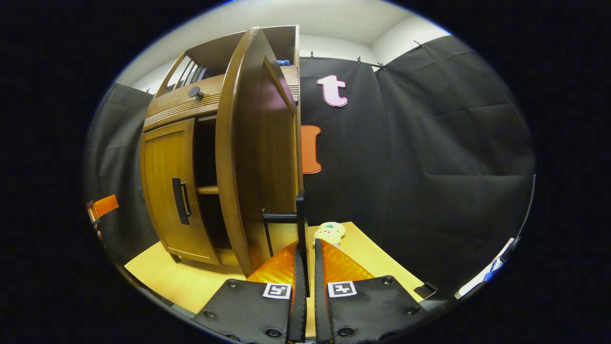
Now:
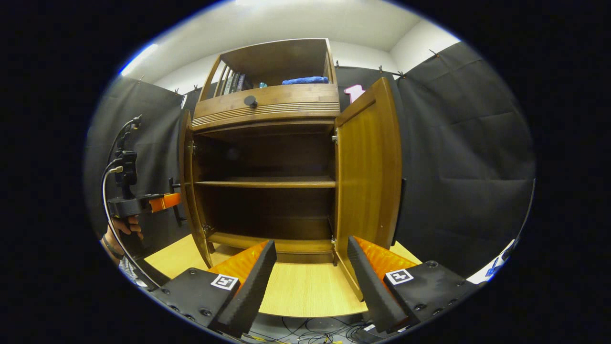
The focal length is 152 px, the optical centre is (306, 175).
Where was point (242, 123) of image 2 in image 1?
[186, 118]
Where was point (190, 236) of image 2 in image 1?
[158, 244]
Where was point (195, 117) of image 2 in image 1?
[148, 116]
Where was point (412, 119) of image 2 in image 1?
[391, 111]
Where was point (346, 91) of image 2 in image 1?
[319, 81]
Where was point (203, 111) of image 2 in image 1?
[155, 109]
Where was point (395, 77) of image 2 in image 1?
[374, 69]
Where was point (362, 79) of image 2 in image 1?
[338, 71]
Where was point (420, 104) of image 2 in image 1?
[401, 96]
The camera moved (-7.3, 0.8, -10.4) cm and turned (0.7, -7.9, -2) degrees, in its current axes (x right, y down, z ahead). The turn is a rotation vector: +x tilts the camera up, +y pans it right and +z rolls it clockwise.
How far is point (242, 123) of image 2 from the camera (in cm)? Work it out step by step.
Match in image 1: (186, 118)
Lens distortion: too large to triangulate
Estimated depth ~ 46.2 cm
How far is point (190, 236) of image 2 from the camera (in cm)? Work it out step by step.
Match in image 1: (158, 244)
Lens distortion: too large to triangulate
Estimated depth ~ 65.2 cm
